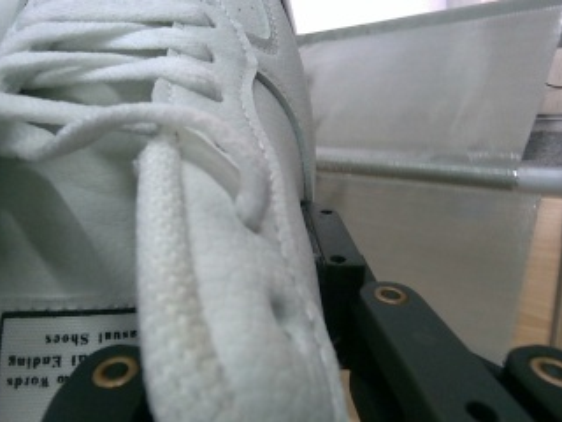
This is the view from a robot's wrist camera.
What's the depth to the surface at x=266, y=50 (cm)? Leave out the unit.

11.6

the depth at the surface at x=220, y=257 (cm)? Leave out the unit.

6.4

Compare the depth of the surface at x=67, y=268 and the surface at x=276, y=320; which is closer to the camera?

surface at x=276, y=320

